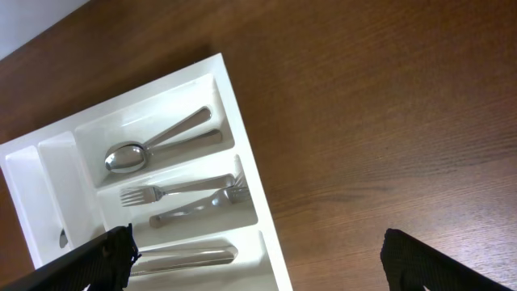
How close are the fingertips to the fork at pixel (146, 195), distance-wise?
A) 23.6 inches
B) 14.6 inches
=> B) 14.6 inches
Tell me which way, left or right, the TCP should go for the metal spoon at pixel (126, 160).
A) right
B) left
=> B) left
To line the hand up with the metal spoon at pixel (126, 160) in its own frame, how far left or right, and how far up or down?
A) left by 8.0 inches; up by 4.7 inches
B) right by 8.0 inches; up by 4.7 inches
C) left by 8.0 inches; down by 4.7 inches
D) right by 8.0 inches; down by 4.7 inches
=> C) left by 8.0 inches; down by 4.7 inches
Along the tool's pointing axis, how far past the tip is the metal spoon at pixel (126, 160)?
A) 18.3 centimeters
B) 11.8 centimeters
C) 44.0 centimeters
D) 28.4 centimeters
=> D) 28.4 centimeters
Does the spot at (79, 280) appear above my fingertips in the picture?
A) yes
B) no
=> B) no
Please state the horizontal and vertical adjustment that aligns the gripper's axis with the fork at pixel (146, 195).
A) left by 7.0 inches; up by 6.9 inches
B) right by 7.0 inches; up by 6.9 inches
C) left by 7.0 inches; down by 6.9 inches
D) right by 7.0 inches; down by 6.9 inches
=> C) left by 7.0 inches; down by 6.9 inches
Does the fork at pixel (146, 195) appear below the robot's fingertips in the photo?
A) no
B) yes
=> A) no
